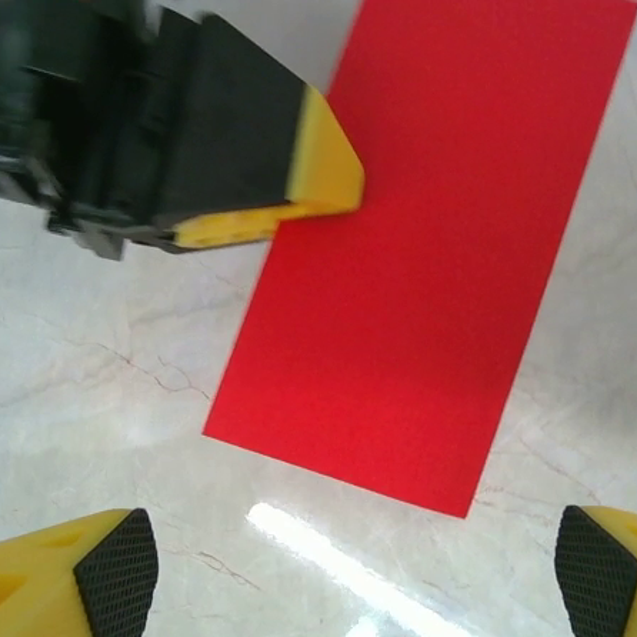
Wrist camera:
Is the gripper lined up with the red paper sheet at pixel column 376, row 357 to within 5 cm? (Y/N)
Y
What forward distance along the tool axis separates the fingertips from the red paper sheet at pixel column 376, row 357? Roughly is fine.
4 in
